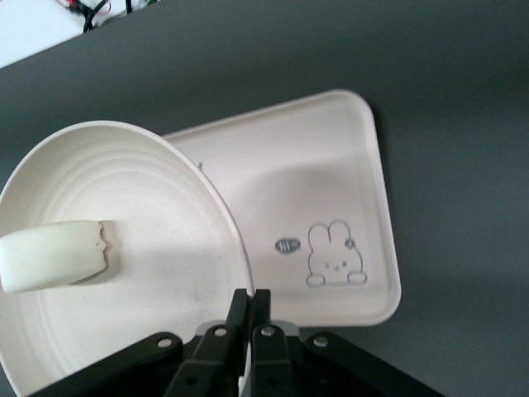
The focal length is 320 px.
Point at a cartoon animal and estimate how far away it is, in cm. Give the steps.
Location: (334, 255)
Endpoints: (333, 221), (337, 285)
Span in pixels = √((337 - 333)² + (285 - 221)²) = 64 px
Actual span ≈ 6.3 cm
Distance from the camera = focal length · actual span / span in pixels = 320 · 6.3 / 64 = 31.5 cm
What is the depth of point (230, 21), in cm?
34.5
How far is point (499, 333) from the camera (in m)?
0.272
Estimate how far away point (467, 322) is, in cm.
28.0
